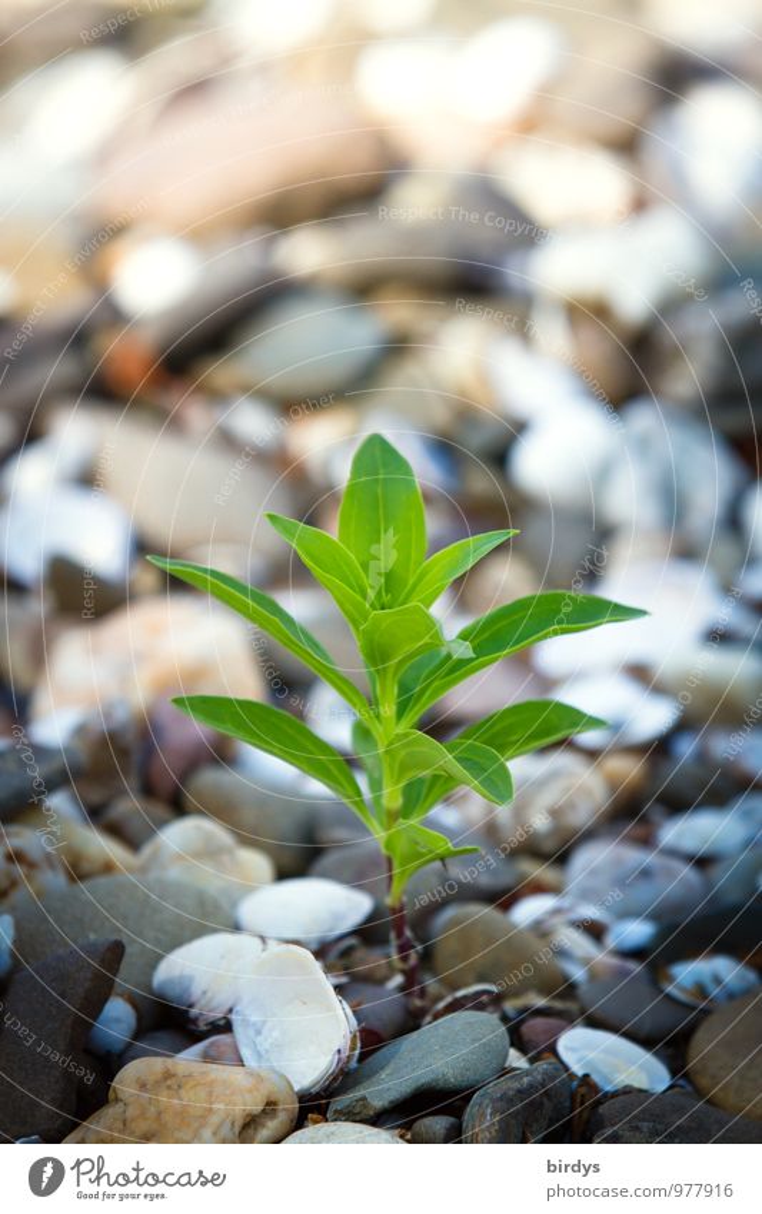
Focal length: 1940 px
Camera distance of the rounded stone @ (192,1104)?
1: 20.7 in
2: 14.3 in
=> 2
Is the pebble @ (149,658) or the young plant @ (399,671) the nearer one?
1: the young plant
2: the pebble
=> 1
Which sits further from the lens, the plant stem @ (406,953) or pixel (689,443)?
1: pixel (689,443)
2: the plant stem @ (406,953)
=> 1
